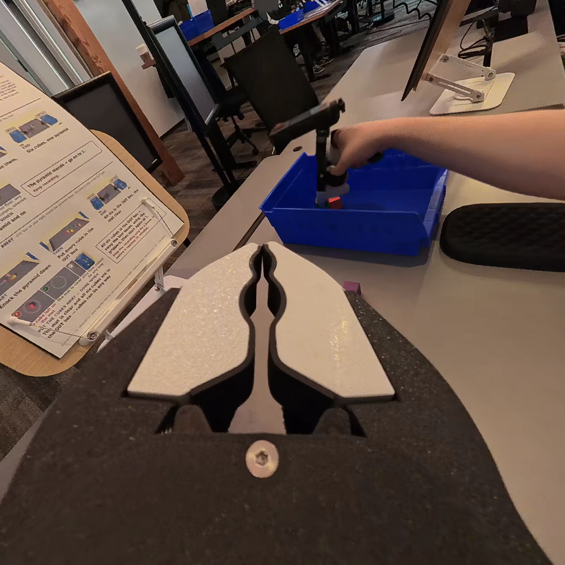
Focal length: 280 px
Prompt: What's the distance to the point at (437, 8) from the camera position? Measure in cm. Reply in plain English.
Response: Along the camera's viewing axis, the point at (437, 8) is 57.6 centimetres out.

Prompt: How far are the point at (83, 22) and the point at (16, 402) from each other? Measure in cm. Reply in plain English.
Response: distance from the point at (83, 22) to the point at (16, 402) is roughly 290.4 centimetres

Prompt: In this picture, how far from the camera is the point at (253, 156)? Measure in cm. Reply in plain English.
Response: The distance from the camera to the point at (253, 156) is 280.8 centimetres.

